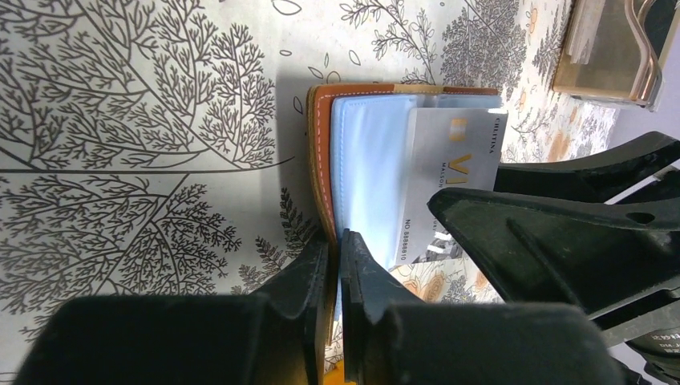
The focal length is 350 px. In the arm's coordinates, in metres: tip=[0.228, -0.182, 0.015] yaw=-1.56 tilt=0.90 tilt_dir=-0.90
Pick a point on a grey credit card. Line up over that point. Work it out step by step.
Grey credit card: at (454, 135)
Where the gripper would land: (323, 232)
Offset right in the image ≈ 0.064 m
Offset up in the image ≈ 0.037 m
Image right, in the arm's axes = (cos(yaw), sin(yaw)) = (cos(-1.56), sin(-1.56)) = (0.011, -1.000)
Image up, in the arm's axes = (-sin(yaw), cos(yaw)) = (1.000, 0.011)
Move = offset right * image right + offset up * image up = 0.064 * (0.011, -1.000) + 0.037 * (1.000, 0.011) = (0.038, -0.064) m
Goal = tip + move = (0.228, -0.182) + (0.038, -0.064) = (0.266, -0.246) m
Length of the move = sqrt(0.038^2 + (-0.064)^2) = 0.074 m
Lined up before moving (within 0.02 m)? 0.074 >= 0.02, so no
